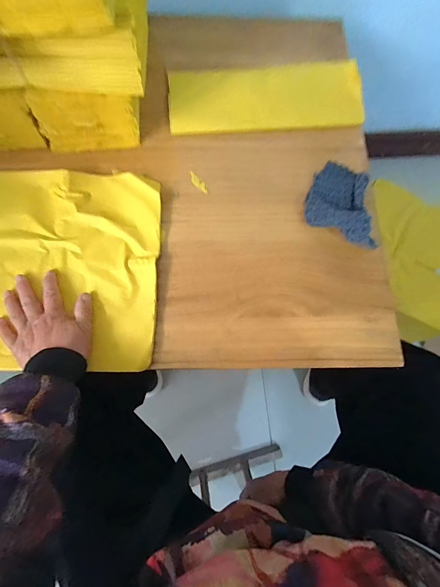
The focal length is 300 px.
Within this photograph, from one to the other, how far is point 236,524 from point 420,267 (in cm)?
68.1

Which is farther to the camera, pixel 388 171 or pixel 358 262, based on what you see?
pixel 388 171

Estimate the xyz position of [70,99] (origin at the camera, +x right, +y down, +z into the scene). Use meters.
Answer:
(-0.208, -0.271, 0.415)

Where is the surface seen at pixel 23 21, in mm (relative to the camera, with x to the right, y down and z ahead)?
(-209, -290, 317)

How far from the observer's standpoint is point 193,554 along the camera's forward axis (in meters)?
0.304

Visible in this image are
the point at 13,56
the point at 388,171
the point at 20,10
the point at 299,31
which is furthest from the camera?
the point at 388,171

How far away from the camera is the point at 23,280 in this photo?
0.413m

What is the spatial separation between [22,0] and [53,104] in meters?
0.131

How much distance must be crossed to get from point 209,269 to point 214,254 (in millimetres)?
24

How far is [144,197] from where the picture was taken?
44.6cm

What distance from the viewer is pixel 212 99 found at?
0.502m

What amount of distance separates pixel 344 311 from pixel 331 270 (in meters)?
0.063

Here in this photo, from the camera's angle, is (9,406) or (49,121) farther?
(49,121)

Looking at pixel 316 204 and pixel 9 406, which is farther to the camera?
pixel 316 204

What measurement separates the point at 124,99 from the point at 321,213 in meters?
0.320

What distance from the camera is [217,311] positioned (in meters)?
0.401

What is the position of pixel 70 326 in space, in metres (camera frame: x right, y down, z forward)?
(-0.187, 0.042, 0.371)

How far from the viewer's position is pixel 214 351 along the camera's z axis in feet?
1.261

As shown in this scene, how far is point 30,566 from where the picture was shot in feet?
0.740

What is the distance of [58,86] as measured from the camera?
40.1 centimetres

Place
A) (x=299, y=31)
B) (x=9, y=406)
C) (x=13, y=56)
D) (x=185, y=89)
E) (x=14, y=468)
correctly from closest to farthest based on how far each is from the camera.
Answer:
(x=14, y=468) < (x=9, y=406) < (x=13, y=56) < (x=185, y=89) < (x=299, y=31)

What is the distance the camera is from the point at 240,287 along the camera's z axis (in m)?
0.417

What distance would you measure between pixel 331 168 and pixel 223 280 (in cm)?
26.2
